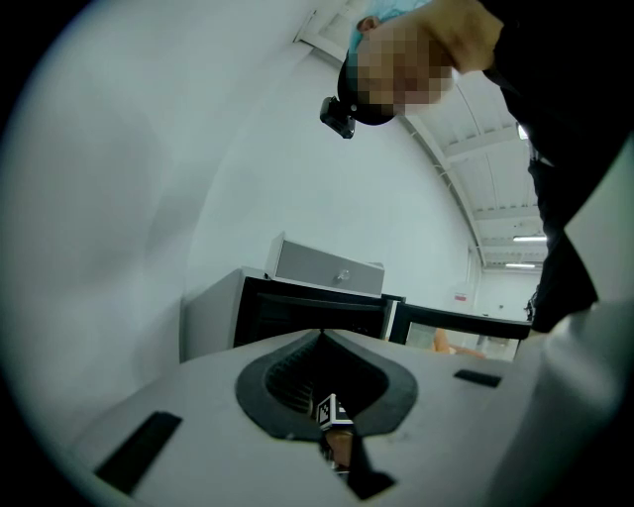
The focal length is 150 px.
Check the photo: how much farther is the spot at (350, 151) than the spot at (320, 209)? Close to 10.0 cm.
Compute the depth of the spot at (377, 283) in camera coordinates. Somewhere near 32.7 cm.
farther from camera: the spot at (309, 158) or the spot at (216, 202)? The spot at (309, 158).
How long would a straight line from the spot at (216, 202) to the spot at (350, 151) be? That's roughly 71.9 cm.
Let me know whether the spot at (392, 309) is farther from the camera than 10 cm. yep
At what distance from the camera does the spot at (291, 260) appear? Estimated at 23.4 cm.
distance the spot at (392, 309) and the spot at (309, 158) I get 66.7 cm.
